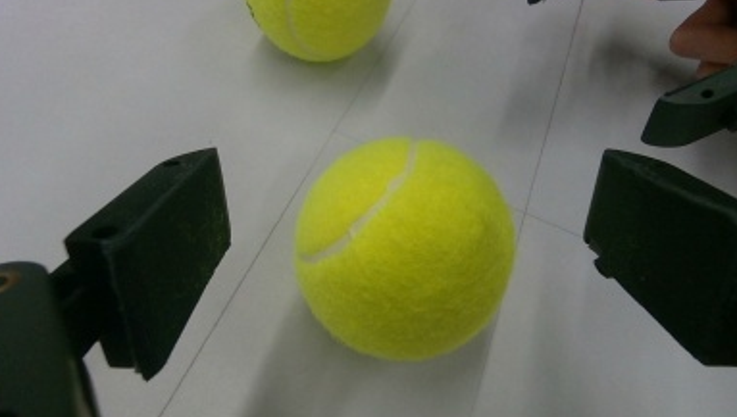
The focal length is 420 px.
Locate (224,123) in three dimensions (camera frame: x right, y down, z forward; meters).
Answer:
(-0.064, -0.037, 0.186)

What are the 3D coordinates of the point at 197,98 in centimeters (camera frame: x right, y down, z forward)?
(-7.8, -5.0, 19.1)

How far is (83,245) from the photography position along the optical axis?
6.2 cm

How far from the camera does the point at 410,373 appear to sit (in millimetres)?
144

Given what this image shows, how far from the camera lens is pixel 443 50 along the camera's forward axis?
0.23 meters

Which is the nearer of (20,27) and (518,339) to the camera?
(518,339)

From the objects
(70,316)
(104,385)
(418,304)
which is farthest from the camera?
(104,385)

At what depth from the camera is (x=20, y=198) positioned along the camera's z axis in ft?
0.52

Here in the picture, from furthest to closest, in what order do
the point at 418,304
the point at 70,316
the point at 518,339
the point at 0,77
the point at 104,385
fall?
the point at 0,77 → the point at 518,339 → the point at 104,385 → the point at 418,304 → the point at 70,316

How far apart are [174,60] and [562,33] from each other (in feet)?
0.71

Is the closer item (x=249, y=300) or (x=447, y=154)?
(x=447, y=154)

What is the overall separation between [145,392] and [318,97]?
138 millimetres

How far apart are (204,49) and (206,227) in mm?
151

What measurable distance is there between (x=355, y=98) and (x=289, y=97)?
31mm

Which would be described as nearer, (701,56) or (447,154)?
(447,154)

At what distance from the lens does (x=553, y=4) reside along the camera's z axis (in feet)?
0.84

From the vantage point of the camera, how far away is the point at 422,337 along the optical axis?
0.11 m

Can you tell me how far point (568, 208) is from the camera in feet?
0.61

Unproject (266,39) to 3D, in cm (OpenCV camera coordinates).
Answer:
(-5.2, -8.7, 21.4)

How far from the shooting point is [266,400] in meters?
0.14

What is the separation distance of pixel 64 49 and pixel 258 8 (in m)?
0.10

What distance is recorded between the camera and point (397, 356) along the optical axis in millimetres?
113

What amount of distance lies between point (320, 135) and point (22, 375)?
153 millimetres
